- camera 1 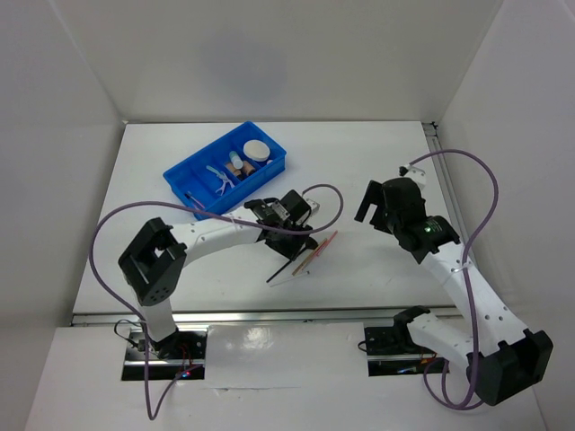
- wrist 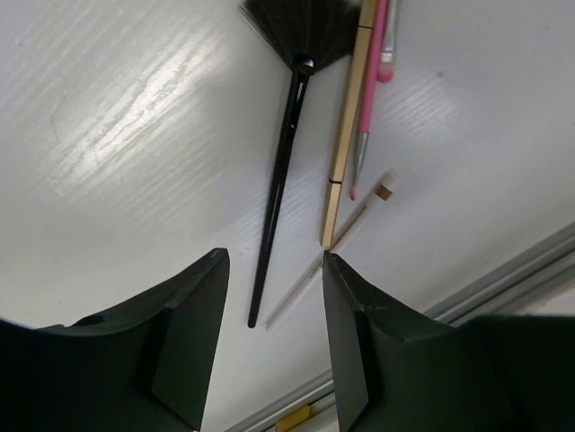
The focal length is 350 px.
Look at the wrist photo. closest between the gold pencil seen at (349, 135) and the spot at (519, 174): the gold pencil seen at (349, 135)
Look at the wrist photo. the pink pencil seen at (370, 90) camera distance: 6.7 in
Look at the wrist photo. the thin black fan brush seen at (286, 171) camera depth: 7.3 in
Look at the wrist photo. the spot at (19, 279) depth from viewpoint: 7.9 in
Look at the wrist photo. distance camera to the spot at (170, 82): 6.4 in
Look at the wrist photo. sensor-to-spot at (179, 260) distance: 8.1 in
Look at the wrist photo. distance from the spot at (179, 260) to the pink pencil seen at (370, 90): 5.5 in
